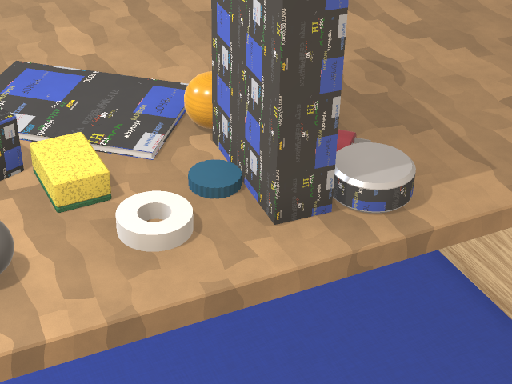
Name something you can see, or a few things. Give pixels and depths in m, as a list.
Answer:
- book [93, 107]: 1.023 m
- sponge [70, 172]: 0.861 m

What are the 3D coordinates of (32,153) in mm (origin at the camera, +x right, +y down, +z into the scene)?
(-226, -39, 904)

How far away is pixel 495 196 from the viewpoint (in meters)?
0.90

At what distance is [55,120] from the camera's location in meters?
1.00

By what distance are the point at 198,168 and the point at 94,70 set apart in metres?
0.29

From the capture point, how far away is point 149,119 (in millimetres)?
1002

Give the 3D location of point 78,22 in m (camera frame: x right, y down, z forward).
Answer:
(-0.248, -0.236, 1.248)

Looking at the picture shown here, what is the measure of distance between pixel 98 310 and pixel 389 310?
3.891 ft

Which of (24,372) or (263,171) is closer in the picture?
(24,372)

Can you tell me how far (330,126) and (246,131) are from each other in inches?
3.85

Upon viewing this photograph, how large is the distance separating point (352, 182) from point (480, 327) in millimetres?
1058

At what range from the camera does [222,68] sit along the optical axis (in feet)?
2.97

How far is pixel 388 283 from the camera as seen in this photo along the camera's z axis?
6.315ft

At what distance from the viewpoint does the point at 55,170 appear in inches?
34.03

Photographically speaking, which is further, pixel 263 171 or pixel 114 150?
pixel 114 150

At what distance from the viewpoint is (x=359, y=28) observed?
1251 mm

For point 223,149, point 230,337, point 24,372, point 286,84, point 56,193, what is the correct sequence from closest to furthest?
1. point 24,372
2. point 286,84
3. point 56,193
4. point 223,149
5. point 230,337

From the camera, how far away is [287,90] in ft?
2.55
